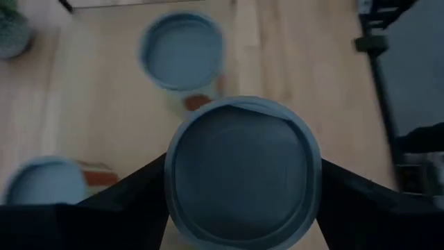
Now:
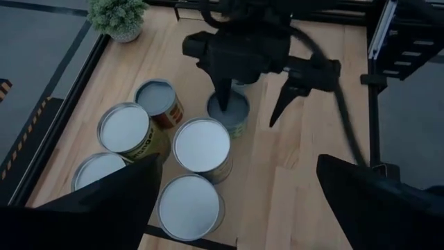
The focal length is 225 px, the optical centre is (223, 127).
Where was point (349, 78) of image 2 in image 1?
[341, 47]
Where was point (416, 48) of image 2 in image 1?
out of view
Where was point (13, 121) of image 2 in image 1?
out of view
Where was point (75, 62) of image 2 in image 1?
out of view
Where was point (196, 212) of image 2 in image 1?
out of view
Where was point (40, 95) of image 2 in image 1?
out of view
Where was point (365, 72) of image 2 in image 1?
[360, 35]
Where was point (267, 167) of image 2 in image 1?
hidden
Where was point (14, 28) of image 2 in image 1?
out of view
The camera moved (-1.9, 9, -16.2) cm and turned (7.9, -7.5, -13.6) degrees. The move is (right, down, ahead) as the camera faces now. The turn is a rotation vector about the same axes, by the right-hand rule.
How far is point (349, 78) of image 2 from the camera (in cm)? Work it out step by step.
In image 1: (341, 47)
Lens distortion: small
With the camera's turn undone = (341, 47) rotated by (-7.9, 7.5, 13.6) degrees = (390, 110)
Shift in x = 390 − 349 = 41 px
Pixels from centre = 390 − 223 = 167 px
Depth = (focal length × move right − pixels from centre × move ahead) ÷ shift = (225 × (-1.9) − 167 × (-16.2)) ÷ 41 = (-427.5 − (-2705.4)) ÷ 41 = 2277.9 ÷ 41 = 55.6 cm
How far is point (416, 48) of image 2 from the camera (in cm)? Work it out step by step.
In image 1: out of view, so can't triangulate
Depth ≈ 63.3 cm
